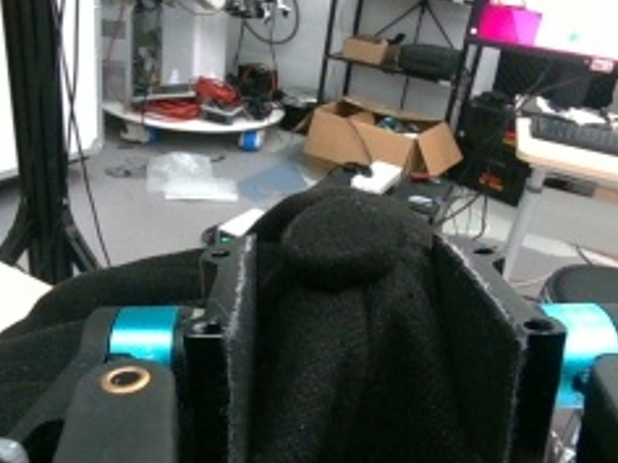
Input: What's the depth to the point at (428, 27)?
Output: Estimated at 292.4 cm.
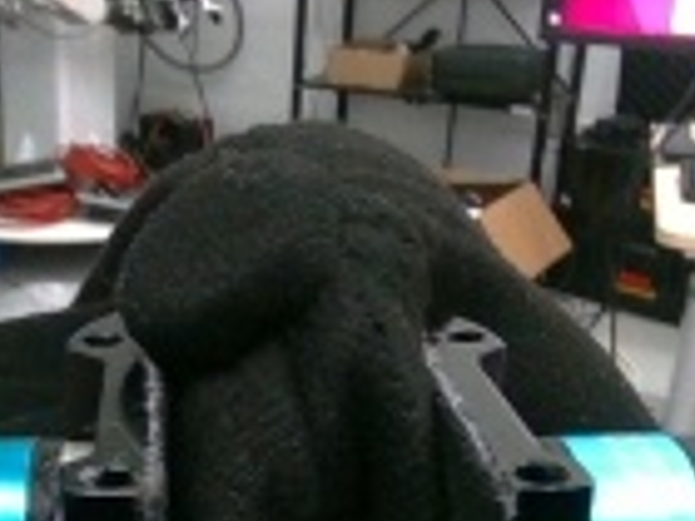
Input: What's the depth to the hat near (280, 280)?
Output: Estimated at 10.5 cm.
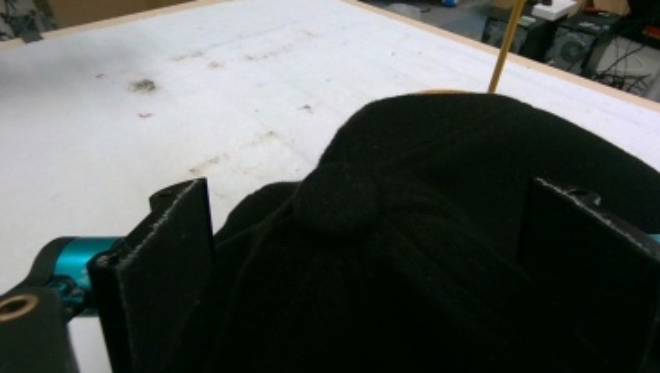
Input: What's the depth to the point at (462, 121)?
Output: Estimated at 11.5 cm.
